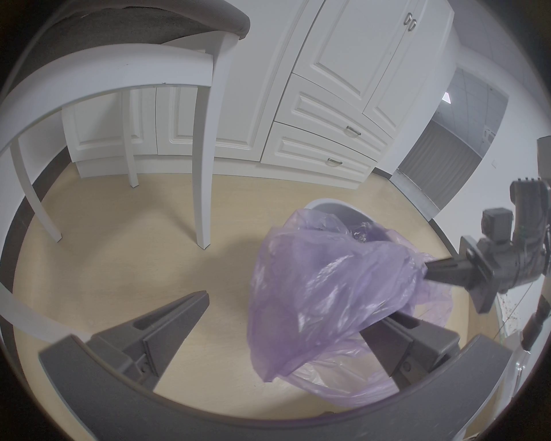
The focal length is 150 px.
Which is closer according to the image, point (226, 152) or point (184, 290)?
point (184, 290)

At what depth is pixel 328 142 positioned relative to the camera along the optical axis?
623 millimetres

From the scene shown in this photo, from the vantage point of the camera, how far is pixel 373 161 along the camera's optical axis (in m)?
0.818

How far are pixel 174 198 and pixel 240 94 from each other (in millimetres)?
401

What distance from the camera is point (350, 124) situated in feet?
1.885

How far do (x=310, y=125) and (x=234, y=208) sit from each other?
44.4 centimetres

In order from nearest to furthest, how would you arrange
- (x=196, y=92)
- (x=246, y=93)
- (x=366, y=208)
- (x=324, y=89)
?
(x=196, y=92)
(x=246, y=93)
(x=324, y=89)
(x=366, y=208)

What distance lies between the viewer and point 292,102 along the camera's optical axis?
44.2cm

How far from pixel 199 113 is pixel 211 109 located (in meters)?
0.017

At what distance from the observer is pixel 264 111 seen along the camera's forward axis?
445 millimetres

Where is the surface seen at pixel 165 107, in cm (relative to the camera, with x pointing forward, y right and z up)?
(31.8, -33.6, 34.6)

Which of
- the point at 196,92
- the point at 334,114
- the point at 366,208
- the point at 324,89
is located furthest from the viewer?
the point at 366,208

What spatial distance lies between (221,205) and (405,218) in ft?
5.193

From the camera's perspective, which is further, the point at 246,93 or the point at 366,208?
the point at 366,208

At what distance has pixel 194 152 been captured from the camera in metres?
0.192

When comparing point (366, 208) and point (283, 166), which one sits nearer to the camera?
point (283, 166)

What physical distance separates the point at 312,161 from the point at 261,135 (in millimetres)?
294

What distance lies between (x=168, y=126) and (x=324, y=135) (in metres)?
0.610

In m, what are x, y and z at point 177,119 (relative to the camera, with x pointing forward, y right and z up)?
(0.365, -0.312, 0.325)

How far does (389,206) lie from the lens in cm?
114.1

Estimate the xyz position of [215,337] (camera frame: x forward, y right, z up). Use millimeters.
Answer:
(238, -119, -234)

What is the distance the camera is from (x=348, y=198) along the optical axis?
884mm

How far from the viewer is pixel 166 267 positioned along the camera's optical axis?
0.964ft
